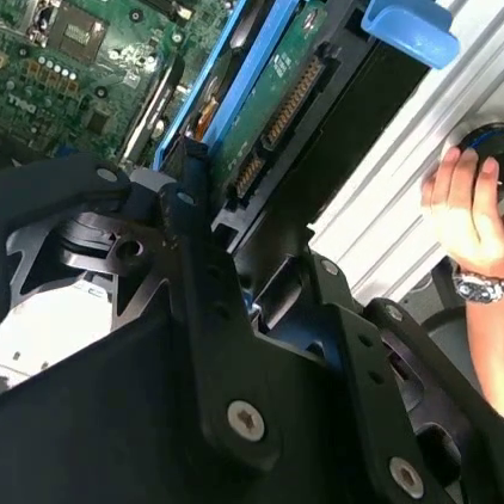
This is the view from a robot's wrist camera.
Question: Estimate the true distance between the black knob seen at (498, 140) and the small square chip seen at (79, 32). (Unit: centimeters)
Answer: 38.0 cm

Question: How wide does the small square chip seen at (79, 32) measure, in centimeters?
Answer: 4.1 cm

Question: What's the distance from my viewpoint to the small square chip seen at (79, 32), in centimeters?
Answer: 40.3 cm

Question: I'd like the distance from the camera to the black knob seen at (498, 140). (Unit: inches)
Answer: 16.5 in

